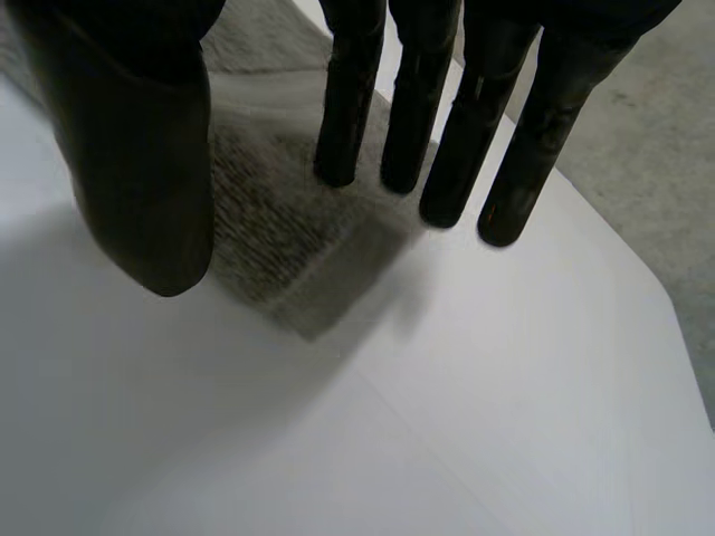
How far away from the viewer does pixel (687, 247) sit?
22.3 in from the camera.
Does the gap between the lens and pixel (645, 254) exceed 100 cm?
No.
